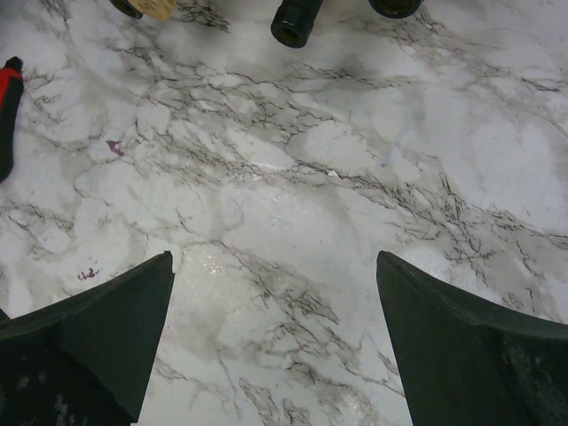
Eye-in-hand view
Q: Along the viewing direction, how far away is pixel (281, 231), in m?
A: About 0.317 metres from the camera.
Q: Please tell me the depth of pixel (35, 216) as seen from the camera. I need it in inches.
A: 14.6 inches, roughly.
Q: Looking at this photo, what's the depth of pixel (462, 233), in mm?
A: It's roughly 287 millimetres from the lens.
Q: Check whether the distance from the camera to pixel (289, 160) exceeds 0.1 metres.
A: yes
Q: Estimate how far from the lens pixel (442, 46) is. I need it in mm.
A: About 315 millimetres from the camera.
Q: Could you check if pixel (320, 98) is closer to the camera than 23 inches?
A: yes
